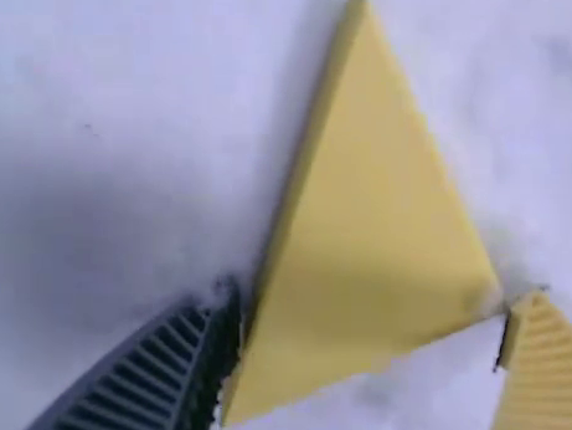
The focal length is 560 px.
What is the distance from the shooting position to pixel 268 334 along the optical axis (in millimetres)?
123

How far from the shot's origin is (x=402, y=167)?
0.361 ft

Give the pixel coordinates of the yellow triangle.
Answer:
(370, 218)

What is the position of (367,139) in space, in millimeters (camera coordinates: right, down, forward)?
(15, -14, 106)

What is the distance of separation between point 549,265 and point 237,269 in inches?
2.73

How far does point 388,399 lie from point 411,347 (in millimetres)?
17

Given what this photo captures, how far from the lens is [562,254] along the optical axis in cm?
12.8

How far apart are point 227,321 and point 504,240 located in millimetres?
62

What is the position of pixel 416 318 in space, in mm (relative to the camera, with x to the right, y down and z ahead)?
(29, 23, 127)

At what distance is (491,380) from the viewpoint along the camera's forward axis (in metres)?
0.140

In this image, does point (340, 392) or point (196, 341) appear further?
point (340, 392)

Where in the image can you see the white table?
(62, 83)

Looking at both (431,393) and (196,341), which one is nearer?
(196,341)

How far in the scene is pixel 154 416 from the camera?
0.298 ft

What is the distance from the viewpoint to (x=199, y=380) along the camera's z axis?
0.097 m

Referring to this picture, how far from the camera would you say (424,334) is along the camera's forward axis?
13.0 cm

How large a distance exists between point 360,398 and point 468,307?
0.034 meters

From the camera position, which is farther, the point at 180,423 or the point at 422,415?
the point at 422,415

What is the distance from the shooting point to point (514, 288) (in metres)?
0.134
